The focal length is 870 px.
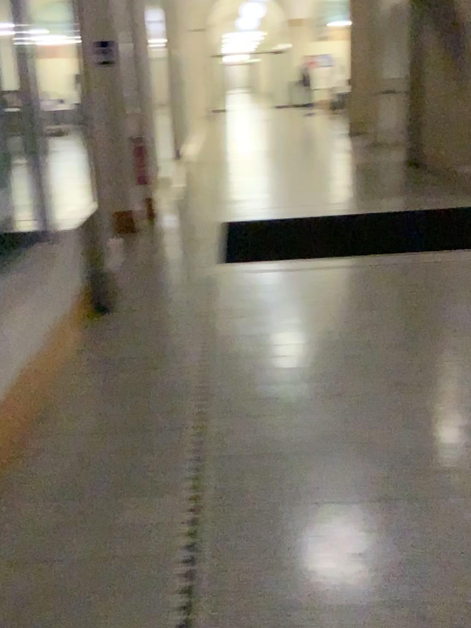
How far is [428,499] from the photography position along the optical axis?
2918 millimetres

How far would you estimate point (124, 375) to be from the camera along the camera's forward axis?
426 cm

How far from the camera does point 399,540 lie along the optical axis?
267cm

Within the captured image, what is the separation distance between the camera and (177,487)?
10.1 ft

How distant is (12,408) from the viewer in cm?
384

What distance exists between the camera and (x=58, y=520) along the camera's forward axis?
2.88 meters

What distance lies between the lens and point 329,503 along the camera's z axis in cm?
292

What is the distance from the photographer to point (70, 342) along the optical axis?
4838 mm

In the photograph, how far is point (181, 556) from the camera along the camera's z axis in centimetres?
263

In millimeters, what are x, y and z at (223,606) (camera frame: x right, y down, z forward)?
(-35, 800, 2370)

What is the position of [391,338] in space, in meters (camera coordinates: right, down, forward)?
(0.82, 0.13, 4.64)
